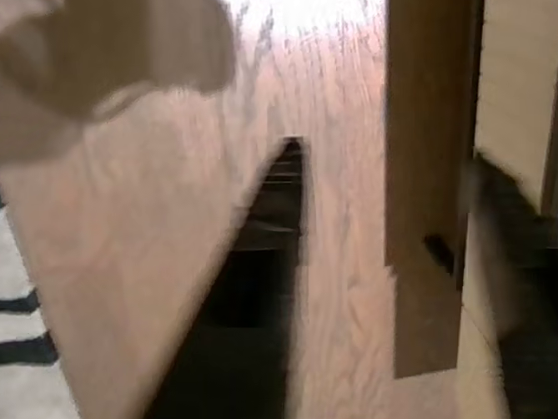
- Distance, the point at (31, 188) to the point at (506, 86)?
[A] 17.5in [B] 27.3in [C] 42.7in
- A
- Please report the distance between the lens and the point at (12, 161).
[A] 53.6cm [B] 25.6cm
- A
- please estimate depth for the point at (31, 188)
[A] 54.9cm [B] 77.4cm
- A
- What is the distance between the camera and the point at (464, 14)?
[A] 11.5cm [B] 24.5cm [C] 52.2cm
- C
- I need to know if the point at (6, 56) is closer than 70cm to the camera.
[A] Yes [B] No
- A
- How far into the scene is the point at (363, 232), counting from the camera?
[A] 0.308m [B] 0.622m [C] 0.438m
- B
